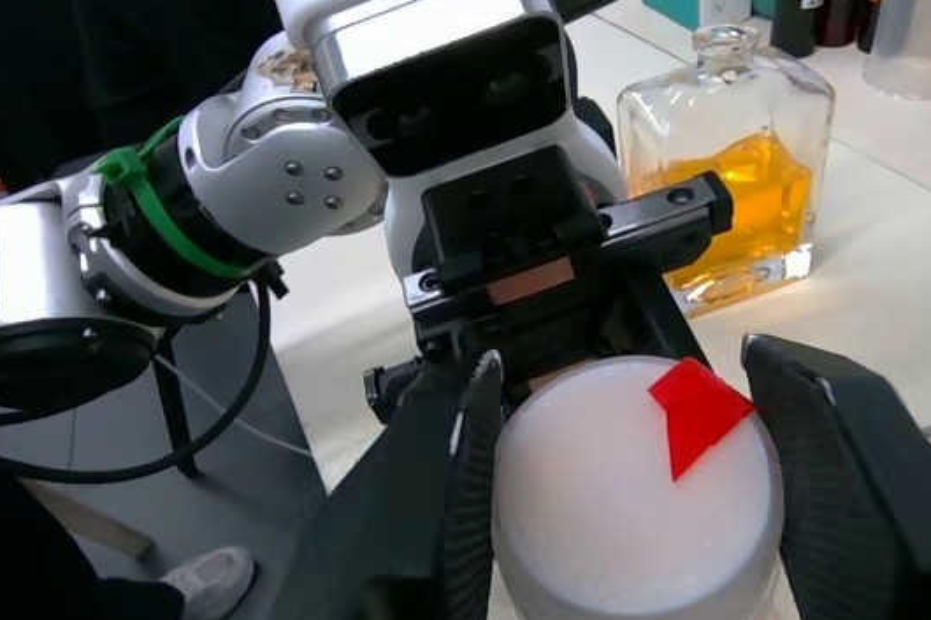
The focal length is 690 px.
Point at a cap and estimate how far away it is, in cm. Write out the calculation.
Pixel: (640, 571)
Endpoints: (494, 523), (780, 523)
Apparent size = 780 - 494 = 286 px
Real size: about 3.4 cm
Distance = focal length * real size / apparent size = 690 * 3.4 / 286 = 8.2 cm
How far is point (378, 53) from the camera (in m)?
0.106
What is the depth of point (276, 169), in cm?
20.4
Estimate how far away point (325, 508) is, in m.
0.068
